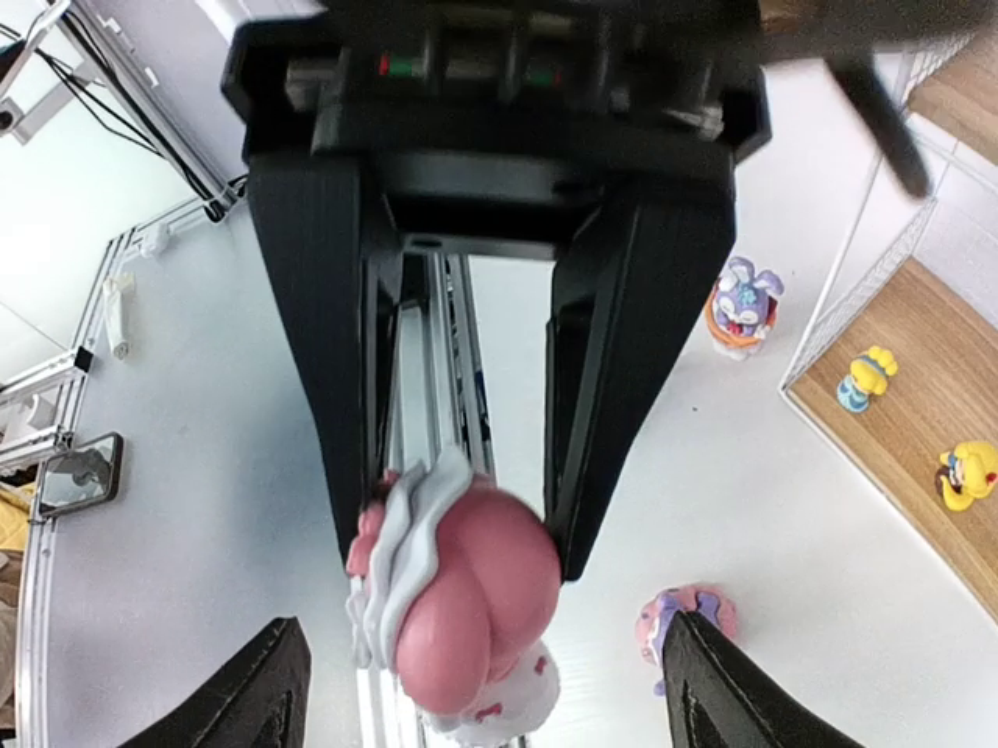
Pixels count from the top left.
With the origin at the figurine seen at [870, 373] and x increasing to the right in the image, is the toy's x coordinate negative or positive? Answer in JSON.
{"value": "negative"}
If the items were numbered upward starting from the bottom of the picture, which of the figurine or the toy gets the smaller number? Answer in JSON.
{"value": "the toy"}
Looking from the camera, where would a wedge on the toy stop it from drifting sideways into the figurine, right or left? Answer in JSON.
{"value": "right"}
